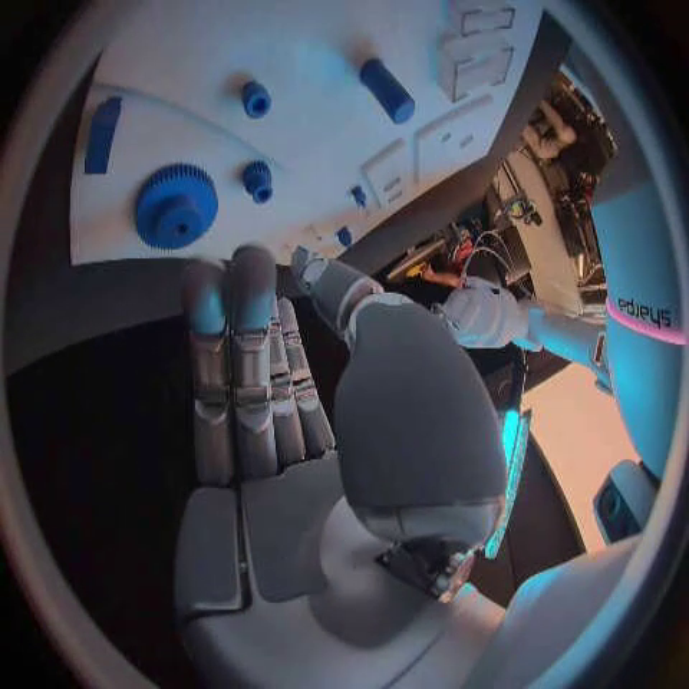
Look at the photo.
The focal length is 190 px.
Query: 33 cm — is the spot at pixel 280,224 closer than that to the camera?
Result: yes
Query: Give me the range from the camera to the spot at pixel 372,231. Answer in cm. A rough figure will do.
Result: 36 cm
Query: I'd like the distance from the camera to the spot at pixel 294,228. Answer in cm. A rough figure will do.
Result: 22 cm
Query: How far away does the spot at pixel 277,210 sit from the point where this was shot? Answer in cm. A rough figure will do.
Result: 18 cm
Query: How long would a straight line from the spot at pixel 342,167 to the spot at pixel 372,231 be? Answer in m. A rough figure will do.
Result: 0.21 m
